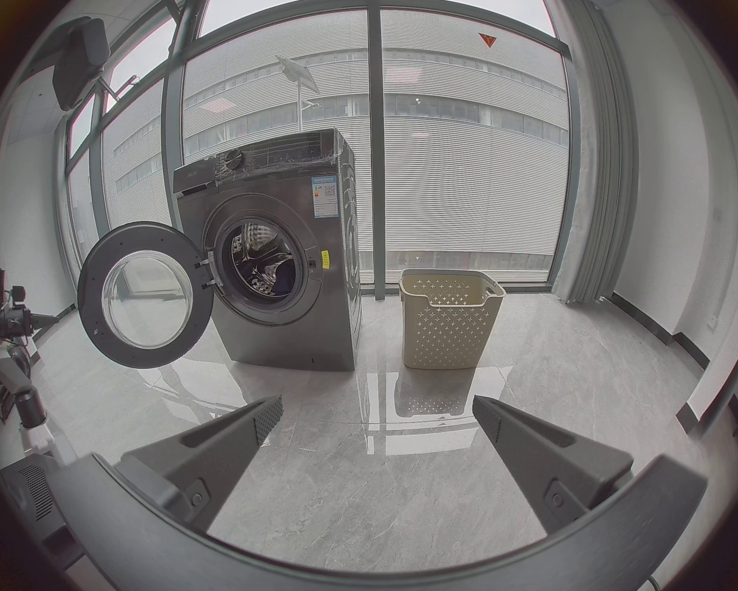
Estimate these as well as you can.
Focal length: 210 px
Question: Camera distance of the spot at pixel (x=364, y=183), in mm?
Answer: Maybe 1116mm.

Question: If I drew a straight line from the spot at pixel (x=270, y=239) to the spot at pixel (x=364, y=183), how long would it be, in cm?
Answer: About 72.0cm apart.

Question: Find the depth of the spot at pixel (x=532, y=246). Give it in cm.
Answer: 128.1cm.

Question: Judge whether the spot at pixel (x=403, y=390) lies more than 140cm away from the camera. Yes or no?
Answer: no

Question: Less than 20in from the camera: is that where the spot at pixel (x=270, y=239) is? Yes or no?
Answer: no

